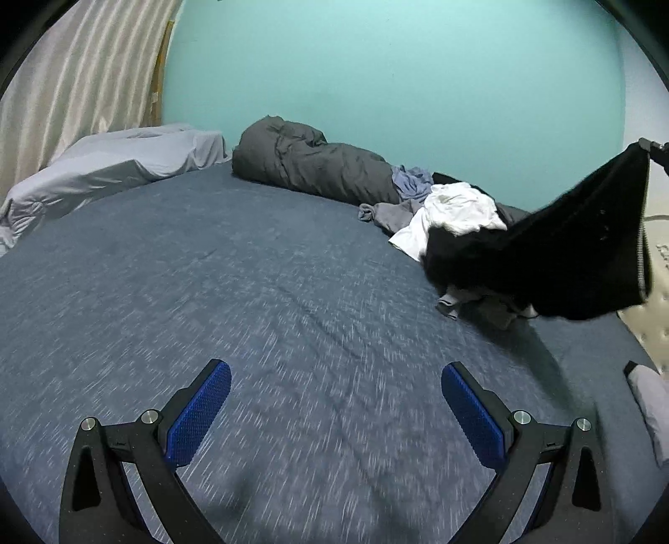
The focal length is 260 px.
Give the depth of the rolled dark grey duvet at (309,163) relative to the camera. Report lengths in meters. 0.742 m.
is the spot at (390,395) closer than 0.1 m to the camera no
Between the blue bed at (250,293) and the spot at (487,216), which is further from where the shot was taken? The spot at (487,216) is deeper.
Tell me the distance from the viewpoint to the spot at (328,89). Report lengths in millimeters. The spot at (328,89) sits about 903 mm away.
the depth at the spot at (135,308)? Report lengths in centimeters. It's roughly 25.2 cm from the lens.
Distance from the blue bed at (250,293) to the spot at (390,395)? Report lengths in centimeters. They're about 22.4 cm apart.
